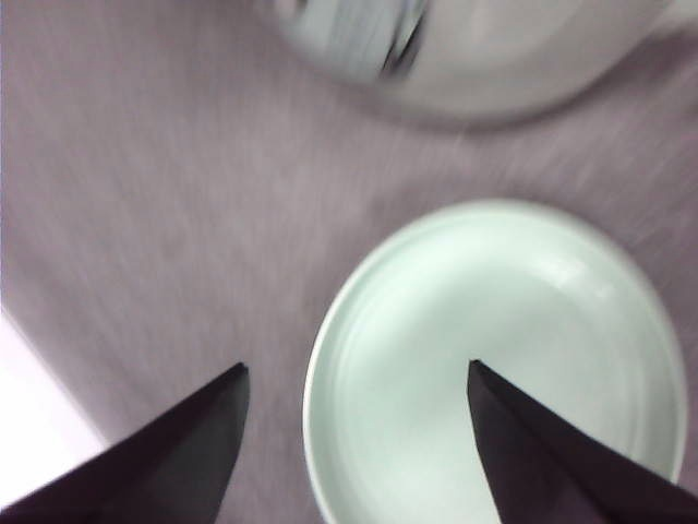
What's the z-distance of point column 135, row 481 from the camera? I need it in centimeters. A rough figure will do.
7 centimeters.

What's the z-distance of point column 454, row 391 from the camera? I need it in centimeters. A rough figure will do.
27 centimeters.

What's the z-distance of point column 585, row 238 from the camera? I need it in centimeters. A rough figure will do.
26 centimeters.

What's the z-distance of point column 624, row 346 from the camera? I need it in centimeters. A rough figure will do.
28 centimeters.

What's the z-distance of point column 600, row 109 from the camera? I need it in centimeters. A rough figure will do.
30 centimeters.

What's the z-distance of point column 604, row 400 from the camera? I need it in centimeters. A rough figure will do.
28 centimeters.

